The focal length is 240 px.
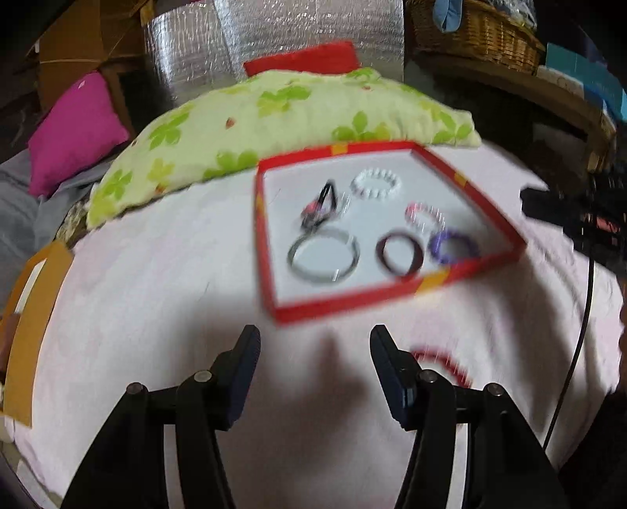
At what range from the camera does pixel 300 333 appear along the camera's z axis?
7.13 inches

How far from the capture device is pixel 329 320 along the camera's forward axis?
0.185 m

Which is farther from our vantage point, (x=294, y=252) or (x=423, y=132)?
(x=423, y=132)

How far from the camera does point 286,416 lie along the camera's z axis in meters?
0.141

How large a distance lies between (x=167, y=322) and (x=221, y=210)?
174mm

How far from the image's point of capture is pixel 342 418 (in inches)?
5.40

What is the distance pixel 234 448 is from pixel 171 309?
0.144 metres

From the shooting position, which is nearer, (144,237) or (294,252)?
(294,252)

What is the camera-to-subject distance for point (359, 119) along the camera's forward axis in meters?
0.359

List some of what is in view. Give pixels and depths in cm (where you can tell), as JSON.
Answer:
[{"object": "magenta cushion", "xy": [74, 129]}, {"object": "green-leaf pillow", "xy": [274, 117], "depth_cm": 34.5}, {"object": "wicker basket", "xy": [477, 31]}, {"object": "black hair tie", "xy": [327, 195]}, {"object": "dark maroon bangle", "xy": [379, 255]}, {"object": "black cable", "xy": [586, 313]}]

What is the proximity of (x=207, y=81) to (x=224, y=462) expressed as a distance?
3.564ft

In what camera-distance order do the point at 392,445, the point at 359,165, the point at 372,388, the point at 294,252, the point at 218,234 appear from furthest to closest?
the point at 359,165 → the point at 218,234 → the point at 294,252 → the point at 372,388 → the point at 392,445

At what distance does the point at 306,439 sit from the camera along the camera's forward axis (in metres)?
0.130

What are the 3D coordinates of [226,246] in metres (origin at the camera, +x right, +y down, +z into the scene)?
(-0.097, -0.025, 0.256)

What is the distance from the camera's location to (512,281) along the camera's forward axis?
184mm

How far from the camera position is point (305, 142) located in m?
0.365

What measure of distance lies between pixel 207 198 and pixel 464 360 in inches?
14.99

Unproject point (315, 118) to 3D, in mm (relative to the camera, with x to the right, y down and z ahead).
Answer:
(3, -254, 350)
